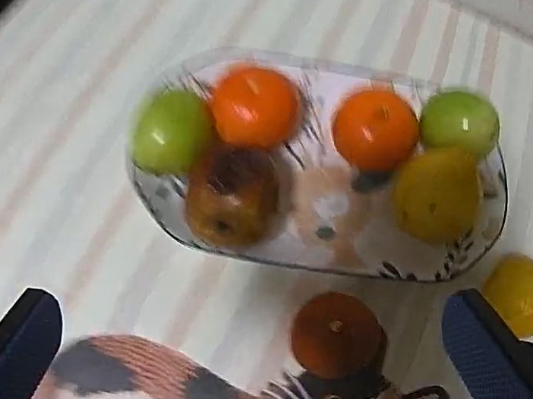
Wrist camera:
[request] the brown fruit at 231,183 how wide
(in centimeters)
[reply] 5.4
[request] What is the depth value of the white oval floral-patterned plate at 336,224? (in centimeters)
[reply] 32.0
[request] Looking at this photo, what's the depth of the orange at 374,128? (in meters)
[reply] 0.303
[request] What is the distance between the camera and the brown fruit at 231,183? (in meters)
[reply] 0.263
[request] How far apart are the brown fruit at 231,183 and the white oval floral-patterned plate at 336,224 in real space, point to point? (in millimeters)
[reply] 97
